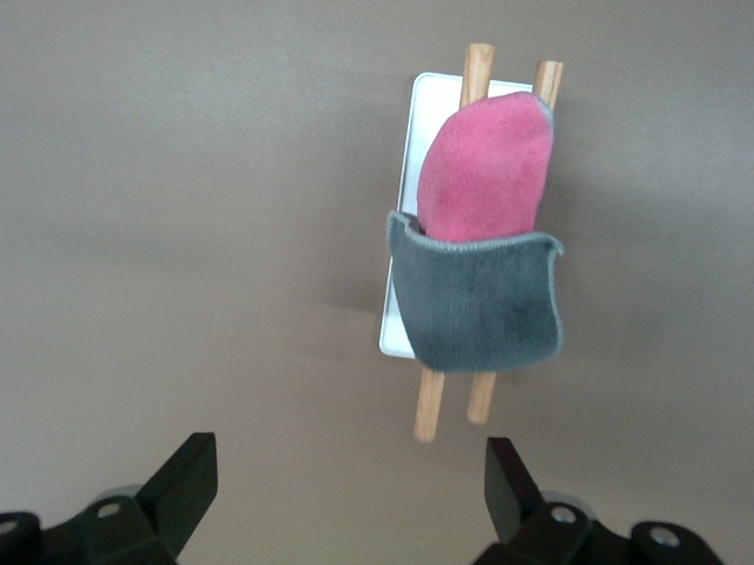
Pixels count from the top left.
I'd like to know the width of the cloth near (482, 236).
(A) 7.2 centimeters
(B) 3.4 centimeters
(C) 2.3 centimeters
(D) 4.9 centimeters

(A) 7.2 centimeters

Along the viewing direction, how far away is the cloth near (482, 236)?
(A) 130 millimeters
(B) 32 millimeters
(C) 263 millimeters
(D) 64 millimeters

(C) 263 millimeters

